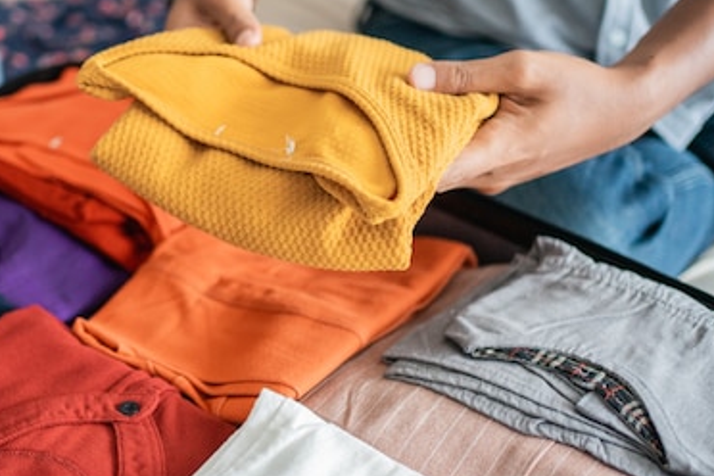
Depth to the folded yellow top, please. I need it in mm. Answer: 876 mm
How far is the folded yellow top at <283, 139> to the purple folded shirt at <4, 246>? I need it in mm. Answer: 311 mm
